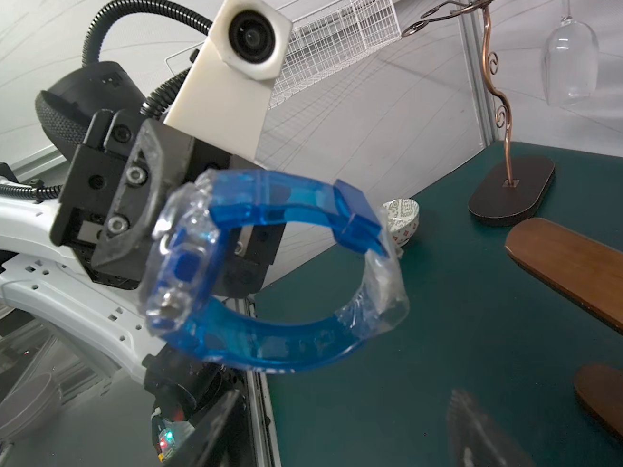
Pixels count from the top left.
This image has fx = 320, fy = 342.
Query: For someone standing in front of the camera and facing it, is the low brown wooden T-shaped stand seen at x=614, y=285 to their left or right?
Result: Left
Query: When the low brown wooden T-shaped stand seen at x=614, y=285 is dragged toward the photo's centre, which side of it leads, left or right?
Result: Left
